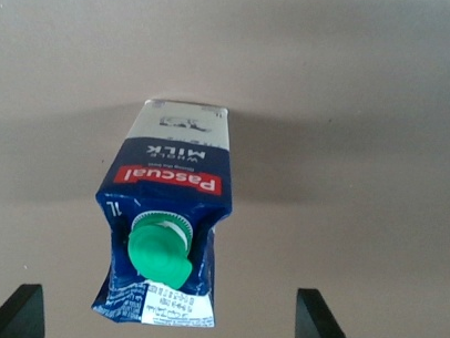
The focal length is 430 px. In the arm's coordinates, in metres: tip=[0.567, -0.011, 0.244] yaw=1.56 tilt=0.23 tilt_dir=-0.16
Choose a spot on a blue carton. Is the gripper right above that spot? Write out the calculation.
Blue carton: at (163, 195)
Spot straight below the gripper: (177, 257)
Gap right in the image ≈ -0.008 m
Gap up in the image ≈ 0.023 m
Image right, in the arm's axes = (cos(yaw), sin(yaw)) = (cos(1.56), sin(1.56)) = (0.011, 1.000)
Image up, in the arm's axes = (-sin(yaw), cos(yaw)) = (-1.000, 0.011)
Move = gap right × image right + gap up × image up = -0.008 × (0.011, 1.000) + 0.023 × (-1.000, 0.011) = (-0.023, -0.008) m
Goal = tip + move = (0.567, -0.011) + (-0.023, -0.008) = (0.544, -0.019) m
Length of the move = √((-0.023)² + (-0.008)²) = 0.024 m
Lined up (within 0.02 m)? 0.024 ≥ 0.02, so no
